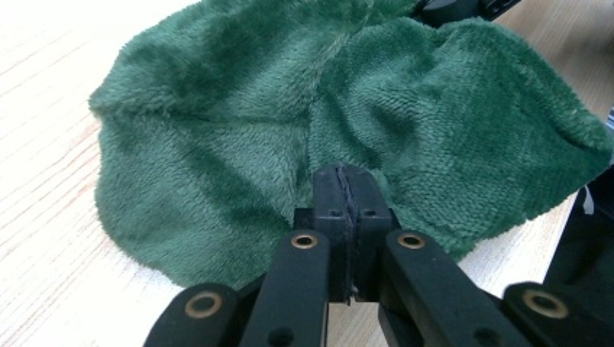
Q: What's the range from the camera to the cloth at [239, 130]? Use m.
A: Looks like 0.101 meters.
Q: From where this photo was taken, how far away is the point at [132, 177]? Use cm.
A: 9.5 centimeters from the camera.
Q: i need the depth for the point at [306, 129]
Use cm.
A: About 11.0 centimeters from the camera.
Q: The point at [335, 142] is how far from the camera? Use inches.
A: The camera is 4.2 inches from the point at [335, 142].
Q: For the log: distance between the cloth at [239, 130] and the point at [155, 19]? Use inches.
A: Roughly 4.8 inches.
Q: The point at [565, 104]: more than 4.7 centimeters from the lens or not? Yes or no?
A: Yes
